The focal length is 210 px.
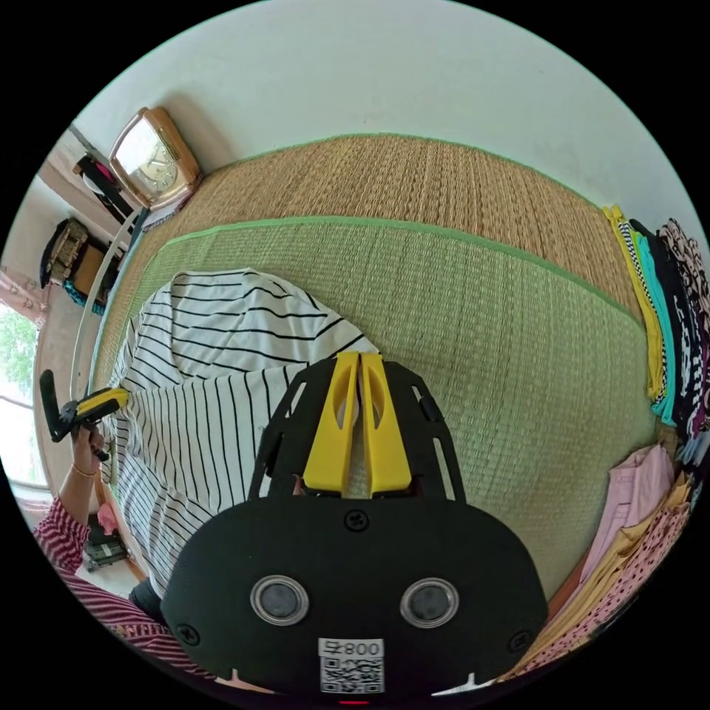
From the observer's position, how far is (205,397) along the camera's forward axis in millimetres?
198

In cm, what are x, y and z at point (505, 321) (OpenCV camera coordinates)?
(14.0, -3.5, 16.5)

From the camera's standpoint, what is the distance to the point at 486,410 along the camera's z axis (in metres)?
0.155

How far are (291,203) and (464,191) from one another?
240 mm

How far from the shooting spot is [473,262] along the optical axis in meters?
0.178

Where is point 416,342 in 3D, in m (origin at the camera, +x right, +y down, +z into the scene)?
(0.051, -0.013, 0.177)

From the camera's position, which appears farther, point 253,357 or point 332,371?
point 253,357

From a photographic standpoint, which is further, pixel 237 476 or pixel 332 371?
pixel 237 476

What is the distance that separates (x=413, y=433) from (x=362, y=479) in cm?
12.2

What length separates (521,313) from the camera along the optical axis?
0.162 metres

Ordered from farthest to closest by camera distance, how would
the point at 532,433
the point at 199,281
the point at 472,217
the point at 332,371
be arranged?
1. the point at 199,281
2. the point at 472,217
3. the point at 532,433
4. the point at 332,371

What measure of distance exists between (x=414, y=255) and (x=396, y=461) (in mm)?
194

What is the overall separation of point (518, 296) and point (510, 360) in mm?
67

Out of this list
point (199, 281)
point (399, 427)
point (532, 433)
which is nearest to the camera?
point (399, 427)

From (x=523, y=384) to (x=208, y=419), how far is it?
0.327 m

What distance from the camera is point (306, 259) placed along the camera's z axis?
213 millimetres

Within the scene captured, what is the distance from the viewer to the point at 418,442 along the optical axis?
0.070 m

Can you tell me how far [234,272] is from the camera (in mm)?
226

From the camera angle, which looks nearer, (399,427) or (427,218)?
(399,427)

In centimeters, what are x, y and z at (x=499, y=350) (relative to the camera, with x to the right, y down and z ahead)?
(12.8, -0.6, 16.1)

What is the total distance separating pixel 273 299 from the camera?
19.3cm

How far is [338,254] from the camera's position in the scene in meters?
0.207

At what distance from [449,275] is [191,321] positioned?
0.327 metres
